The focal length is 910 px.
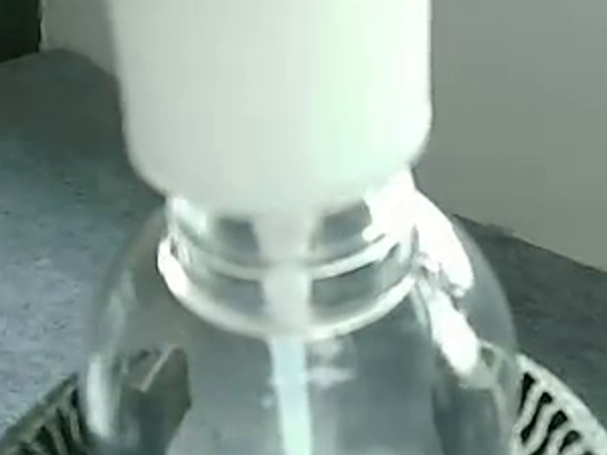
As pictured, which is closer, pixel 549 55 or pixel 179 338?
pixel 179 338

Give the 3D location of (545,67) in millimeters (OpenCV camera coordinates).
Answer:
(143, -95, 534)

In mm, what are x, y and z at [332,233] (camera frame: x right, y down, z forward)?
(3, 1, 78)

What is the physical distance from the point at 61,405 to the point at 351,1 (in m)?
0.064

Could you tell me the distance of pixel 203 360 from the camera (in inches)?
3.34

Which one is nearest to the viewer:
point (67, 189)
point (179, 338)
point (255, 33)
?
point (255, 33)

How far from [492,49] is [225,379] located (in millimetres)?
500

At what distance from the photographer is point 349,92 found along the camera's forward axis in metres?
0.067

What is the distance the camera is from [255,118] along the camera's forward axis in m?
0.066

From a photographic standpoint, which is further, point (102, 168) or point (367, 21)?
point (102, 168)

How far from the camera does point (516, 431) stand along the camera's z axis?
10.2cm

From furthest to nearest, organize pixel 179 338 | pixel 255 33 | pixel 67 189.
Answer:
pixel 67 189 → pixel 179 338 → pixel 255 33

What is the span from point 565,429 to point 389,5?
0.179 feet

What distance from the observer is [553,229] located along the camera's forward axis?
56.9 centimetres

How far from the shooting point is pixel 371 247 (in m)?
0.081

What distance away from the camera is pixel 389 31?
67mm

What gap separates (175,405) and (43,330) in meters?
0.322

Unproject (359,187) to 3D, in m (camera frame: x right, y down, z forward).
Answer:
(0.004, -0.003, 0.071)

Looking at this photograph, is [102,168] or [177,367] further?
[102,168]

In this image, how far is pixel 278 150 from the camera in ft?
0.220

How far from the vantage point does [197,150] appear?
0.069m

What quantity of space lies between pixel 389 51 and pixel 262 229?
1.9 centimetres
